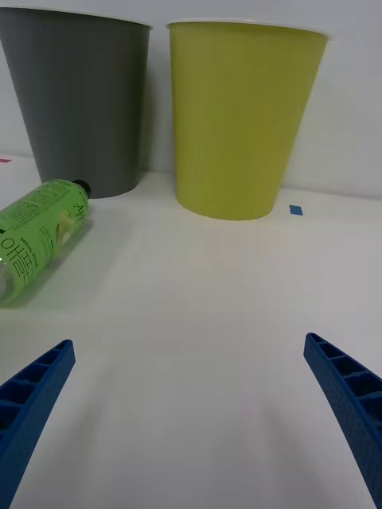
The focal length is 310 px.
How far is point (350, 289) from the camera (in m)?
0.327
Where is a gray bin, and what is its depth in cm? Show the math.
Location: (79, 96)
Edges: (18, 99), (141, 109)
Size in the image = √((141 − 18)² + (109 − 99)²) = 123 px
Real size ≈ 16.6 cm
Distance from the camera = focal length × real size ÷ size in the image = 310 × 16.6 ÷ 123 = 41.8 cm
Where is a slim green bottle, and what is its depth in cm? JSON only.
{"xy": [31, 232], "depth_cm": 26.8}
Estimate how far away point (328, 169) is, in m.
0.561
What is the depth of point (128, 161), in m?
0.486
